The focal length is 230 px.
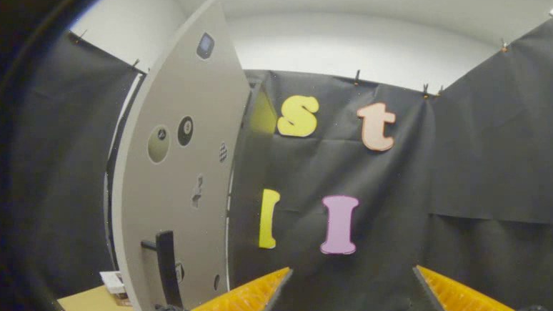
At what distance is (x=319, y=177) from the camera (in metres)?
1.043

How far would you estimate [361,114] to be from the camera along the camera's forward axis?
107.4 centimetres

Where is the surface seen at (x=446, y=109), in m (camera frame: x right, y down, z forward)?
(0.767, -0.288, 0.877)

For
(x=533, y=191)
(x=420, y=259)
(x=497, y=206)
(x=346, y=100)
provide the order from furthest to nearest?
1. (x=346, y=100)
2. (x=420, y=259)
3. (x=497, y=206)
4. (x=533, y=191)

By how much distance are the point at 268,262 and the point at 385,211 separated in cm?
62.2

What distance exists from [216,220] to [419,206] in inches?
34.83

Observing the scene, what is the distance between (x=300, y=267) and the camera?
37.96 inches

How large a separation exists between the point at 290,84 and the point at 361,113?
0.419 m

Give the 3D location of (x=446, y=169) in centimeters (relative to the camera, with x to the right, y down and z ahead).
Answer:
(70.9, 5.1, 80.2)

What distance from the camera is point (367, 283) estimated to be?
2.876 ft

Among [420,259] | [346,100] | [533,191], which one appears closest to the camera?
[533,191]

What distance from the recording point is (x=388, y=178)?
3.170ft

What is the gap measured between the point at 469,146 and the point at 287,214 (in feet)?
2.782

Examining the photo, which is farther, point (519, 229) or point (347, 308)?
point (347, 308)

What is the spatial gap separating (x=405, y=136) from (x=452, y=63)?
2.993 ft

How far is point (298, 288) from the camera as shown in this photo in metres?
0.944

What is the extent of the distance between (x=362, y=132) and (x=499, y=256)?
84.4 centimetres

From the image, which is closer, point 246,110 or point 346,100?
point 246,110

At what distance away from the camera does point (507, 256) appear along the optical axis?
1.157ft

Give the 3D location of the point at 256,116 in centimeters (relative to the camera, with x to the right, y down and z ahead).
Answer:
(-5.9, -11.9, 62.8)

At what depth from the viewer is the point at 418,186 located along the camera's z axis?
0.922 m

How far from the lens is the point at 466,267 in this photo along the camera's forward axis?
526 mm

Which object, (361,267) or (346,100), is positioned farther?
(346,100)
